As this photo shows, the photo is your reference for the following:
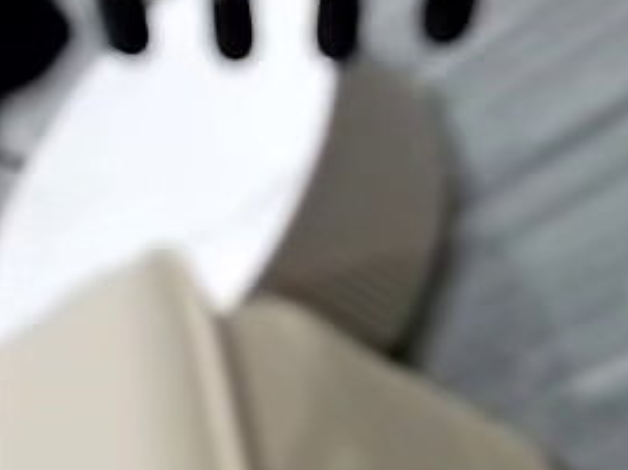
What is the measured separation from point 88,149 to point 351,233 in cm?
35.9

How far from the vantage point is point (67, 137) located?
2.548 feet

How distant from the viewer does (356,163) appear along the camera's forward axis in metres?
0.548

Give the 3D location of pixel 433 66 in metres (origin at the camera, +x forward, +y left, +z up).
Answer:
(0.701, -0.115, 0.162)

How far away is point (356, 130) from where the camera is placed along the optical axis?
55.1cm

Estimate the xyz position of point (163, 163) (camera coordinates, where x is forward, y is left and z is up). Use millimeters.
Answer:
(747, 153, 74)

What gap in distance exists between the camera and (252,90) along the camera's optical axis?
0.718 metres

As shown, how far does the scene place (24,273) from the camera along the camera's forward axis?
764 mm

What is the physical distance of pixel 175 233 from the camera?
2.406 ft

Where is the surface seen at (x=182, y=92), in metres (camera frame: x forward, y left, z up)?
(0.750, 0.136, 0.147)

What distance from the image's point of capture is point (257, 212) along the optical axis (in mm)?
685

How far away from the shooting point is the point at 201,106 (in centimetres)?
74.2

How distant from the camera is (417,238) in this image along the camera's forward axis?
587 millimetres
